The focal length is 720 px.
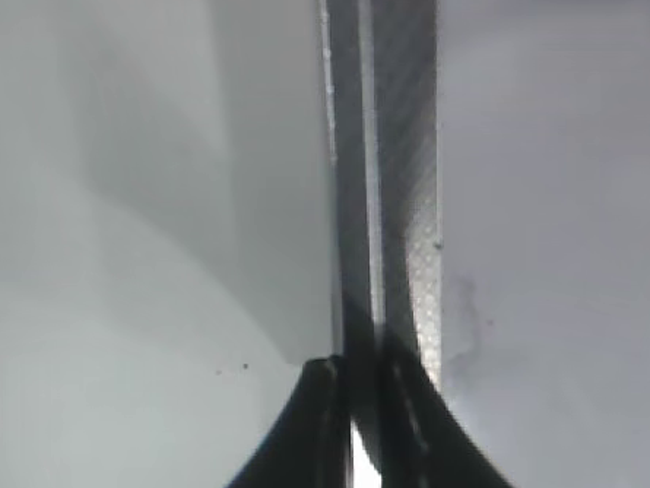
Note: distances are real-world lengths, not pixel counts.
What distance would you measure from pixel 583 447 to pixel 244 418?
0.065 meters

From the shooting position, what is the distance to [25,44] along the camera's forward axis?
0.106 metres

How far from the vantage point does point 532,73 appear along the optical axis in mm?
110

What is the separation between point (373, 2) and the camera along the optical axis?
0.344ft

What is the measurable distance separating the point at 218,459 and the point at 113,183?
5.7 cm

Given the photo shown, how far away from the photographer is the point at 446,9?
10.6 centimetres

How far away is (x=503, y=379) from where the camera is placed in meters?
0.131

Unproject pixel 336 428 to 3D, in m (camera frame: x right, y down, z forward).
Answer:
(0.002, 0.024, 0.095)

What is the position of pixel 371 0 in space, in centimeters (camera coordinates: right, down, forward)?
(0.7, -3.6, 10.5)

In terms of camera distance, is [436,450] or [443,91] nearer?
[436,450]

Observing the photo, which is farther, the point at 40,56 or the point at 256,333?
the point at 256,333

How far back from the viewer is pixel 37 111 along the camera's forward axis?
0.110 metres

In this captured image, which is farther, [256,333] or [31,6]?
[256,333]

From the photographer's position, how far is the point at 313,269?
0.404 feet

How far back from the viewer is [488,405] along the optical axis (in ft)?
0.436

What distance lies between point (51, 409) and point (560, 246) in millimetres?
94

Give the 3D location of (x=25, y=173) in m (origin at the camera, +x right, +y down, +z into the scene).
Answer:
(-0.047, -0.011, 0.114)

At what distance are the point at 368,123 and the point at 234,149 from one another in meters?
0.022

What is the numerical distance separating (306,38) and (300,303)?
45mm

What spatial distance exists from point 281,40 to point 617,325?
77 millimetres

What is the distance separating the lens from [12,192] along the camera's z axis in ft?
0.379
